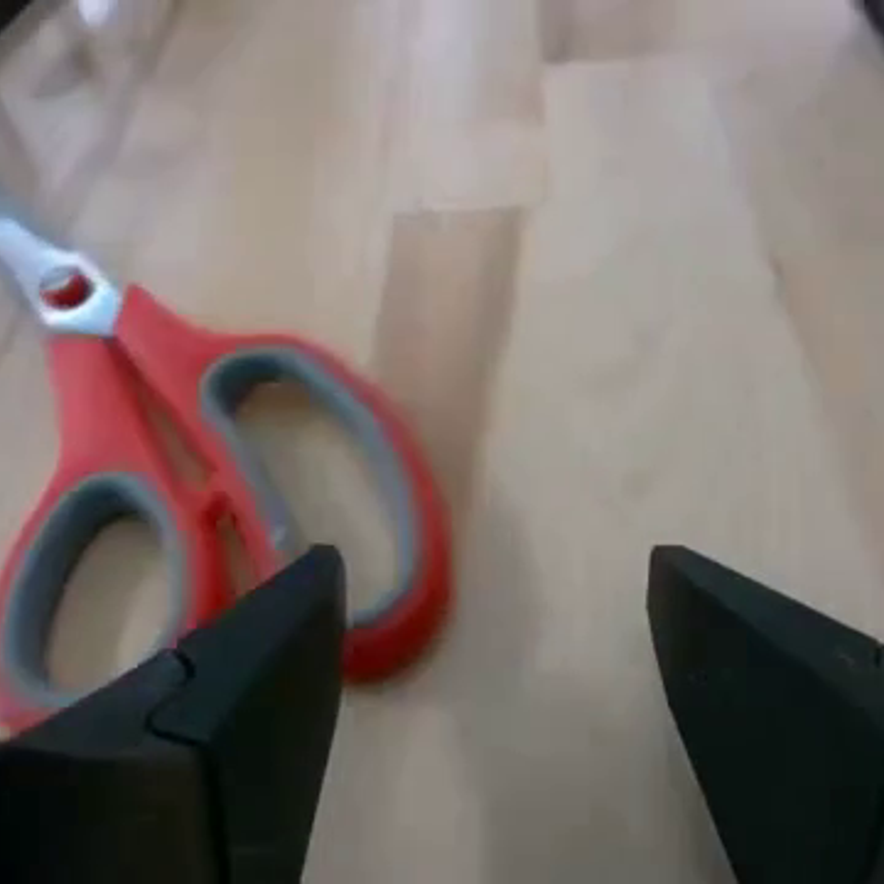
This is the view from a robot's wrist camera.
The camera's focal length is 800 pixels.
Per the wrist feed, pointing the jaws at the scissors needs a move up.
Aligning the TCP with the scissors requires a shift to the left.
